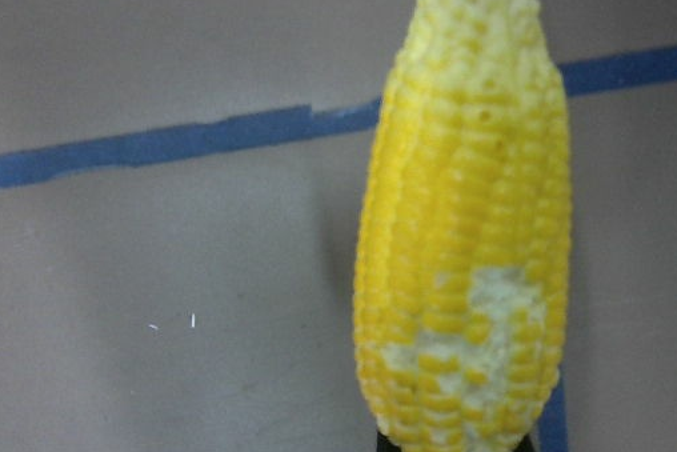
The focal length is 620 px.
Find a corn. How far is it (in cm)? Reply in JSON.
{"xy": [464, 254], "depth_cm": 12.1}
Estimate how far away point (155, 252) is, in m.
0.21
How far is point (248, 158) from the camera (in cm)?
20.8
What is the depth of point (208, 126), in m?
0.20
